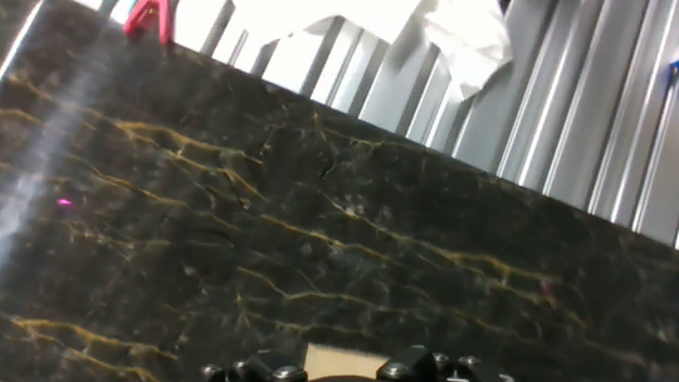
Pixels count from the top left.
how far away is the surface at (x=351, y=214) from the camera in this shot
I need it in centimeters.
about 41.4 centimetres
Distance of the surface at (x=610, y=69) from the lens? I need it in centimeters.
about 47.0 centimetres
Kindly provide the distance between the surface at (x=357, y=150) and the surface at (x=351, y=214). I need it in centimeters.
about 4.9 centimetres
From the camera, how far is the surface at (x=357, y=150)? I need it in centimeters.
about 42.5 centimetres
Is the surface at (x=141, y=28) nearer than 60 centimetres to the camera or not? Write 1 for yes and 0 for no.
1
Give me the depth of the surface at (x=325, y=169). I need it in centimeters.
about 41.8 centimetres
